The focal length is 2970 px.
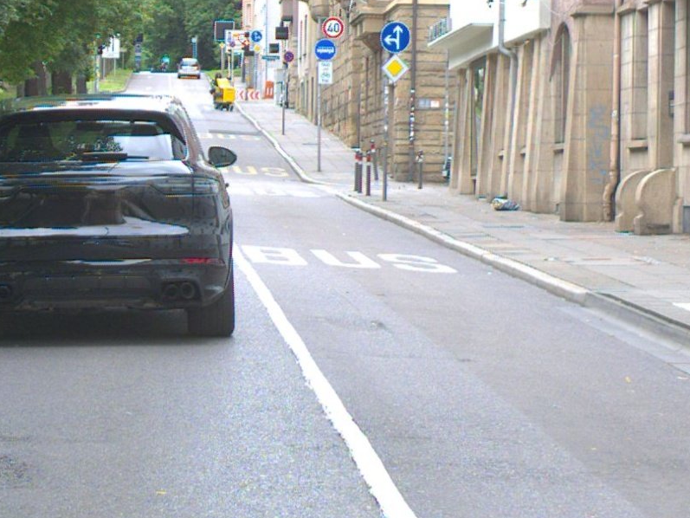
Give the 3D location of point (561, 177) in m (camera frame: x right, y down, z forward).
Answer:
(3.57, -1.35, 49.33)

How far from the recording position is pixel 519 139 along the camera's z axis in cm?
5664

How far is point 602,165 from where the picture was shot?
44.8 meters

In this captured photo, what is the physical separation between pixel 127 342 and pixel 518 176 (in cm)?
3481

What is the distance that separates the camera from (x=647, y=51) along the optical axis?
44562 mm

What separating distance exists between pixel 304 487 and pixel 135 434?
216 cm

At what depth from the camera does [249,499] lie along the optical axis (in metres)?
12.0

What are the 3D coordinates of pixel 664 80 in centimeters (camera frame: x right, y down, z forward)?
(465, -259, 4344)

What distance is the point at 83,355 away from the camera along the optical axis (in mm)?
19265

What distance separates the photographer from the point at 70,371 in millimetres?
18009

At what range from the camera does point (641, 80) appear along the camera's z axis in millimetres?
44626

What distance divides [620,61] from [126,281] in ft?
87.8

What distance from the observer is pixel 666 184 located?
41302 mm

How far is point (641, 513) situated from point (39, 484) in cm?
253

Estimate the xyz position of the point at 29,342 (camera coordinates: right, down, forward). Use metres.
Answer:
(-2.17, 0.57, 20.34)

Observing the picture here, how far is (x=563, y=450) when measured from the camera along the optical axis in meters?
14.4
